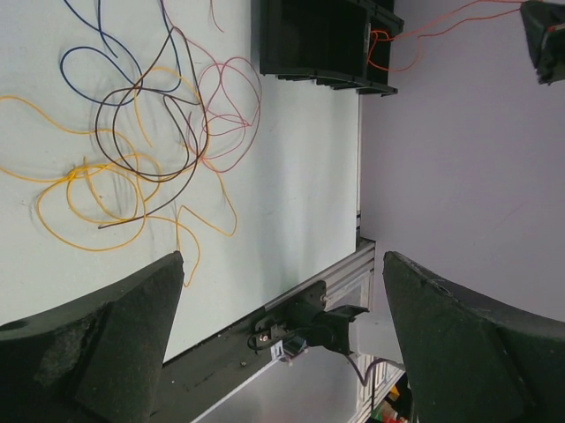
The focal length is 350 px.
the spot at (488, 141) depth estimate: 64.1 centimeters
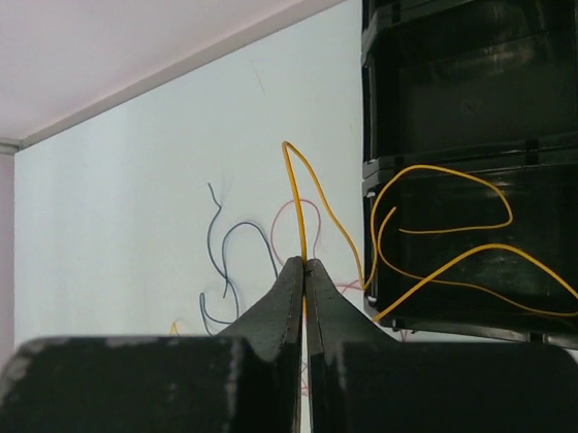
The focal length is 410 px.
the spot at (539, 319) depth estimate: 27.2 centimeters
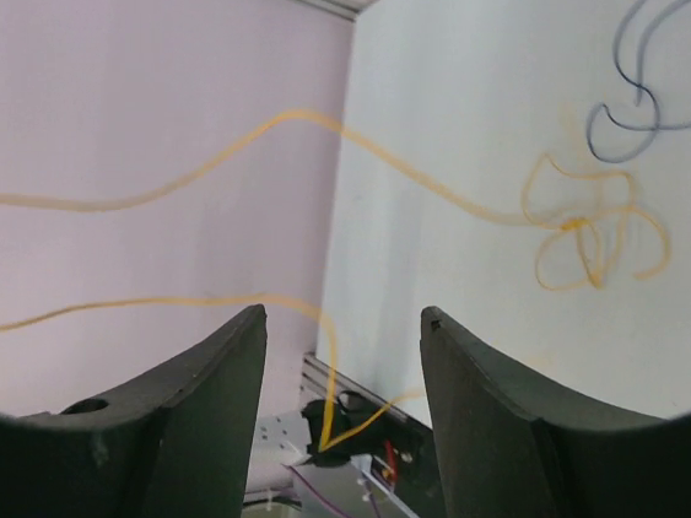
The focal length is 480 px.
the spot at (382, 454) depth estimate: 75.0 centimeters
